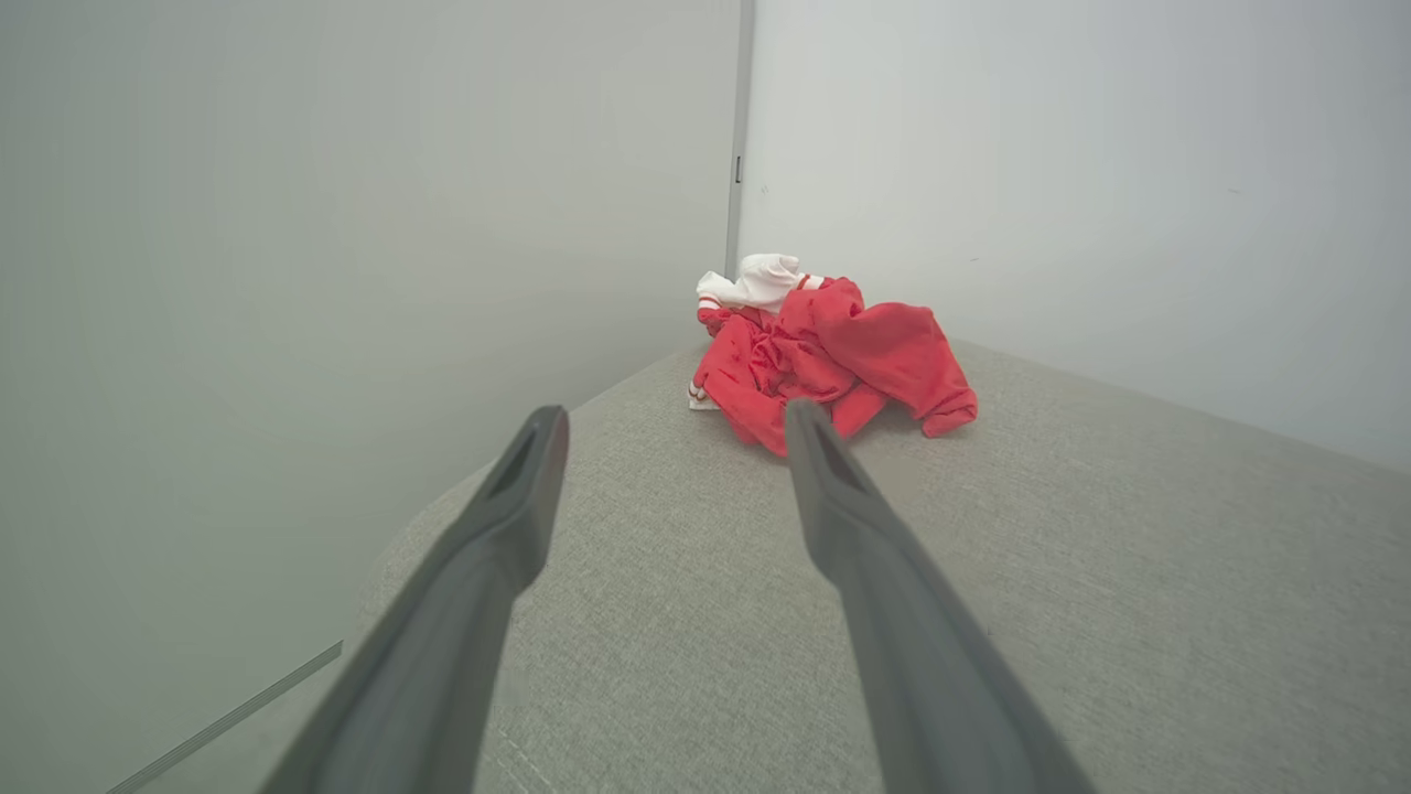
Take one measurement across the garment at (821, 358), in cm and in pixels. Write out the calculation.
Actual span ≈ 17.0 cm
Endpoints: (709, 347), (964, 373)
Span in the image = √((964 − 709)² + (373 − 347)²) = 256 px
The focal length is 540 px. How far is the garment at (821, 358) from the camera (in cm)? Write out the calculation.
Distance from the camera = focal length × actual span / span in the image = 540 × 17.0 / 256 = 35.9 cm
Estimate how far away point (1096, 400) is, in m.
0.395
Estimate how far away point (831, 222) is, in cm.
75.5
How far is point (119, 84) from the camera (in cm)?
28.7
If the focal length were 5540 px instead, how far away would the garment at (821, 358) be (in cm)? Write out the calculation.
Distance from the camera = focal length × actual span / span in the image = 5540 × 17.0 / 256 = 367.9 cm
